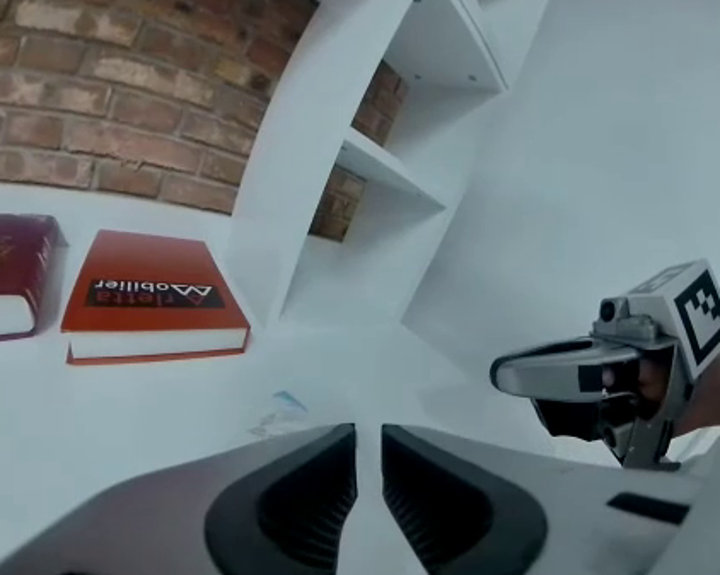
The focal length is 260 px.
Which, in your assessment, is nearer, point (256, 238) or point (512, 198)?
point (256, 238)

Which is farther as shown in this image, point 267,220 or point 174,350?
point 267,220

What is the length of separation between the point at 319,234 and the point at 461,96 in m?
0.456

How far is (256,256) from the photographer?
1.127 ft

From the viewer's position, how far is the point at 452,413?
30.3 cm

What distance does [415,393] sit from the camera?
12.50 inches

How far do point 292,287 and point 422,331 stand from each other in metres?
0.558

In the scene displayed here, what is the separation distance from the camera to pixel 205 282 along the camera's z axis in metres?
0.293

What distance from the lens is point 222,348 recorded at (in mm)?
244

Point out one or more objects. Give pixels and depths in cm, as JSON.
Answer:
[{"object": "wrapper", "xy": [282, 412], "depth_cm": 21.5}]

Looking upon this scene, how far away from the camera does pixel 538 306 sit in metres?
0.616

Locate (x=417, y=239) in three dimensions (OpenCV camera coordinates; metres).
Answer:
(0.108, -0.092, 0.480)

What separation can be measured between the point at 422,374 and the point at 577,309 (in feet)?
1.680

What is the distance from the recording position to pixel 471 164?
0.427 meters

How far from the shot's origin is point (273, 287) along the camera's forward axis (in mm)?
305

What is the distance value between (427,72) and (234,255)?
501 millimetres

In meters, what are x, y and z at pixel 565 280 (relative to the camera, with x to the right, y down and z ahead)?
(0.544, -0.024, 0.570)

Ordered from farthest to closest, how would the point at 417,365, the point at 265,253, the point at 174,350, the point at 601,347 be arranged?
1. the point at 417,365
2. the point at 265,253
3. the point at 174,350
4. the point at 601,347
